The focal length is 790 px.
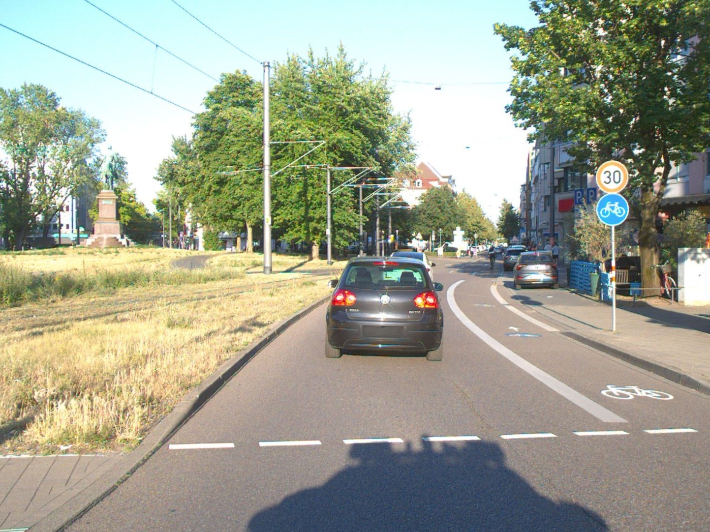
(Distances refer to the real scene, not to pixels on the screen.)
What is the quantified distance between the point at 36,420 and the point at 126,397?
35.7 inches

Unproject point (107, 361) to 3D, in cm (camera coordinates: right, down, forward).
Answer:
(-282, 104, 922)

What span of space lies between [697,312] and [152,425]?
16.7 meters

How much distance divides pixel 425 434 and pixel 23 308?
1643 centimetres

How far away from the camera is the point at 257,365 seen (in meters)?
11.0

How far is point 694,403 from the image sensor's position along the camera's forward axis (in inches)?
337

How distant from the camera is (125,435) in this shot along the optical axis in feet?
21.5

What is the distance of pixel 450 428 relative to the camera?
23.6 feet

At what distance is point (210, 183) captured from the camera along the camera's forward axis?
72.2 metres

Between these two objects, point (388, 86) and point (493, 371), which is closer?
point (493, 371)

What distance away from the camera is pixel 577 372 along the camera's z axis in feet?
35.2

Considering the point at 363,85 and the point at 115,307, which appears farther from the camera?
the point at 363,85

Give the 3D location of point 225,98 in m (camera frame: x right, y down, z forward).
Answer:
(-11.57, -14.32, 71.58)

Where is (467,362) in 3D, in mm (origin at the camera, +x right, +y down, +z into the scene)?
(1653, 1355, 11631)

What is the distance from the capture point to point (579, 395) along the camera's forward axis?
901cm

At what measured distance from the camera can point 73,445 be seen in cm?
624

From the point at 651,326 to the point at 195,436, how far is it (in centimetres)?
1265

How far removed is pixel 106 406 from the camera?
24.2ft

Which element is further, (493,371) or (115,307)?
(115,307)

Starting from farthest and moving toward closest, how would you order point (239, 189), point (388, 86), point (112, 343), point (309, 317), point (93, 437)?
point (239, 189), point (388, 86), point (309, 317), point (112, 343), point (93, 437)

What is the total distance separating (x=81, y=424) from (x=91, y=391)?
61.7 inches

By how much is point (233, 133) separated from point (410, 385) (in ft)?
189

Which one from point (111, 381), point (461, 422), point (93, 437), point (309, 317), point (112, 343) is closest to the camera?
point (93, 437)
